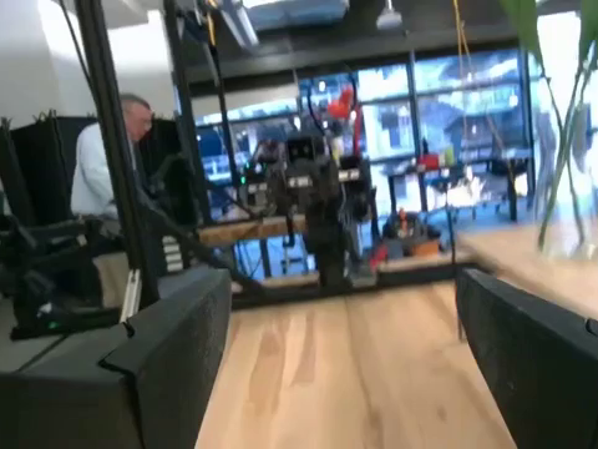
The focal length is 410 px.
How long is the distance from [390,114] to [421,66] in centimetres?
60.8

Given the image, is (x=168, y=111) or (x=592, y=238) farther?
(x=168, y=111)

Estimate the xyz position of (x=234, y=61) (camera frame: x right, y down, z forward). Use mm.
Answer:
(-700, -1784, 4433)

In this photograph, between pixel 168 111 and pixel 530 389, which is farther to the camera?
pixel 168 111

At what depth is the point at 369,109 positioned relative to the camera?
14.268 feet

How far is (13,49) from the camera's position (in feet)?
12.292

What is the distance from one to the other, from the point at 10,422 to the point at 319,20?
4.813 metres

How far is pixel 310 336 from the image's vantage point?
627 millimetres

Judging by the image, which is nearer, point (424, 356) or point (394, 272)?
point (424, 356)

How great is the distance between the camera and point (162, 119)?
392.8 centimetres

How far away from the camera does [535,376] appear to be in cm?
7.4

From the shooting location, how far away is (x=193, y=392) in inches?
3.25

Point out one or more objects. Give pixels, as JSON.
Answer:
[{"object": "person", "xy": [90, 167]}]

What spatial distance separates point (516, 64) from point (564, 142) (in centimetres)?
472.1

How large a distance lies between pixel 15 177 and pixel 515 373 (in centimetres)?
432.2

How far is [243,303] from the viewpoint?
0.784 m

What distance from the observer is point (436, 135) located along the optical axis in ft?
14.211

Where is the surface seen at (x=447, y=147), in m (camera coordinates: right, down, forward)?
(1.635, -0.842, 4.351)
